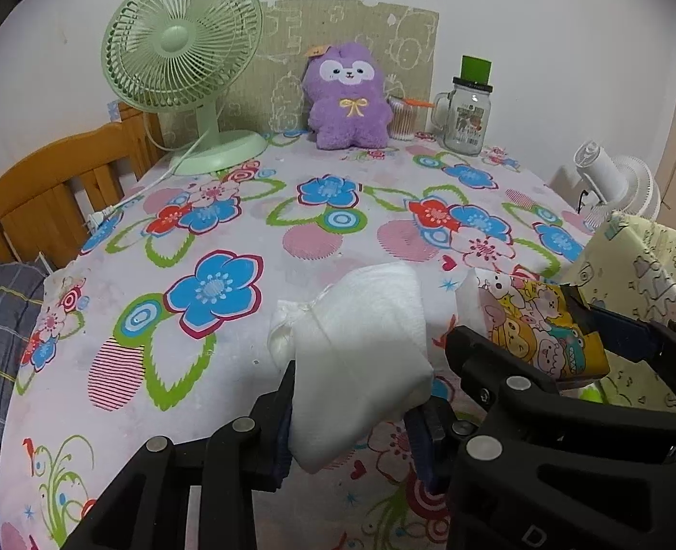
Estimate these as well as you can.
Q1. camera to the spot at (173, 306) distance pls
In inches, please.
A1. 8.1 inches

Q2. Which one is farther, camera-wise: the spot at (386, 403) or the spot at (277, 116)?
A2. the spot at (277, 116)

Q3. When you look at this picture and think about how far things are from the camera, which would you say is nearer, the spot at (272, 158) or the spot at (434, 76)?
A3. the spot at (272, 158)

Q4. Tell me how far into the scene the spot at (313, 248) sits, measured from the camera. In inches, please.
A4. 10.1 inches

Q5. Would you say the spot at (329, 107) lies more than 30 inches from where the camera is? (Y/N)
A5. N

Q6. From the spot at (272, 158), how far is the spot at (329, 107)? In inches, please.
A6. 4.8 inches

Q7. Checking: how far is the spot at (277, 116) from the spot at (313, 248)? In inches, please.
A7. 16.3 inches

